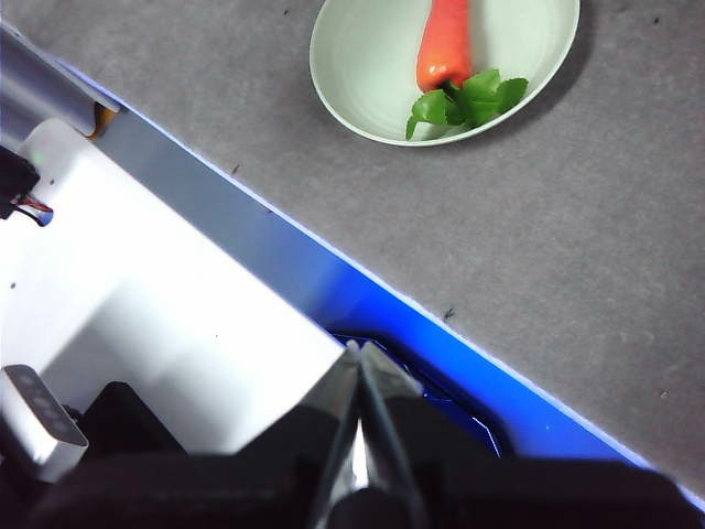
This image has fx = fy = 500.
Which is the far one, the surface at (8, 445) or the surface at (29, 319)? The surface at (29, 319), by depth.
Depth reading at the surface at (457, 445)? I'd estimate 8.3 cm.
Is the surface at (642, 154) less than 70 cm from the camera? yes
What's the depth of the surface at (490, 157) in this frame? Maybe 34.8 cm.
For this image, determine the depth of the surface at (84, 165). That's 46.5 cm.
Report the depth value at the surface at (232, 121). 42.7 cm, roughly.
what's the real distance the surface at (84, 165) to the surface at (8, 445) Close to 26.9 cm.
